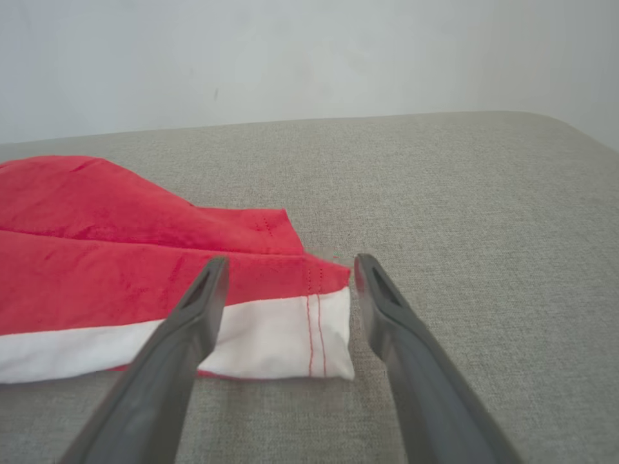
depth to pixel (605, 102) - 58.2cm.
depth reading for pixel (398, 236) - 20.0cm.
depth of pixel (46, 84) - 53.6cm.
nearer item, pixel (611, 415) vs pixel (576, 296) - Pixel (611, 415).
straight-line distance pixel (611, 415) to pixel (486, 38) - 58.7cm.
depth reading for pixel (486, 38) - 52.6cm.
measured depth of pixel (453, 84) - 56.4cm.
